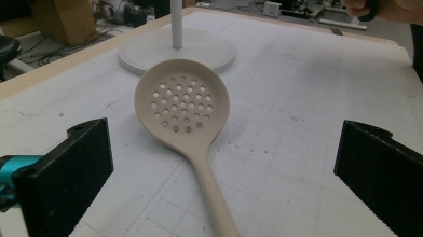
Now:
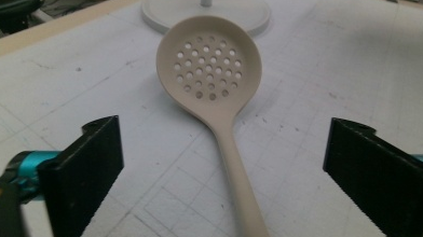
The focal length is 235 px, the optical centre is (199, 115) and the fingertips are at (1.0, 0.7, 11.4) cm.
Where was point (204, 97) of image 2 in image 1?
[180, 130]
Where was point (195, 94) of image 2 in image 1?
[172, 128]
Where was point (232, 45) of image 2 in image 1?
[202, 82]
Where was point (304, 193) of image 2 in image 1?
[277, 208]
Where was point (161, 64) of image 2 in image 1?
[139, 103]
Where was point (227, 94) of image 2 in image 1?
[201, 126]
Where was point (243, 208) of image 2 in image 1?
[222, 229]
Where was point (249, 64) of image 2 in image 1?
[218, 97]
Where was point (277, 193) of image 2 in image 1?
[253, 211]
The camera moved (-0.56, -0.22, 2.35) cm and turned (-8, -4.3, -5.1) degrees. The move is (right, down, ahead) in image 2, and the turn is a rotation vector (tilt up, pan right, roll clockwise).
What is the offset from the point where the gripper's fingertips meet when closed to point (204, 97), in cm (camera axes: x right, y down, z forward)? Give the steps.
Same point in image 1: (180, 130)
Lens distortion: small
Corrected for the turn = (180, 130) rotated by (8, 4.3, 5.1) degrees = (198, 96)
Shift in x = 198 − 204 = -6 px, too small to triangulate
Depth by eye ≈ 22.8 cm
Right of the camera = (x − centre x) × depth / focal length = (204 − 199) × 22.8 / 235 = 0.5 cm
Down from the camera = (y − centre y) × depth / focal length = (97 − 115) × 22.8 / 235 = -1.7 cm
Offset = (right, down, depth) − fingertips = (0.5, -1.7, 22.8) − (1.0, 0.7, 11.4) = (-0.5, -2.4, 11.4) cm
Between the fingers? no
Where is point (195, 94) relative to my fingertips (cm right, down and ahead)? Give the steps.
Same point in image 1: (172, 128)
Lens distortion: small
Corrected for the turn = (172, 128) rotated by (8, 4.3, 5.1) degrees = (190, 94)
Shift in x = 190 − 195 = -5 px, too small to triangulate
Depth by eye ≈ 22.8 cm
Right of the camera = (x − centre x) × depth / focal length = (195 − 199) × 22.8 / 235 = -0.4 cm
Down from the camera = (y − centre y) × depth / focal length = (94 − 115) × 22.8 / 235 = -2.0 cm
Offset = (right, down, depth) − fingertips = (-0.4, -2.0, 22.8) − (1.0, 0.7, 11.4) = (-1.4, -2.7, 11.4) cm
Between the fingers? no
